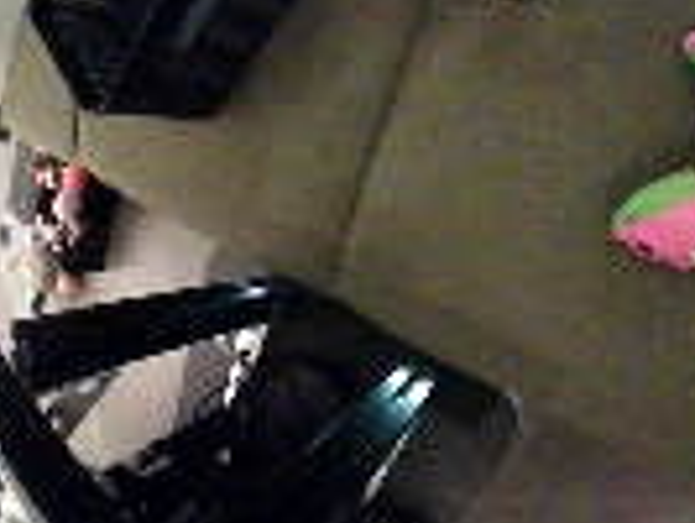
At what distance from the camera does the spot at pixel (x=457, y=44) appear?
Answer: 311 mm.
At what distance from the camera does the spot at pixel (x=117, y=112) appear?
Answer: 326 mm.
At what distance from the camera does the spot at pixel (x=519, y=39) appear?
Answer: 286 mm.
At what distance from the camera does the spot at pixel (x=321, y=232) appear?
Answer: 393 mm.
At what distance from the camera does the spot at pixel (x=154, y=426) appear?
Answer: 1367 mm.
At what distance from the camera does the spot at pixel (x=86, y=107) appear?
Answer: 319 mm.
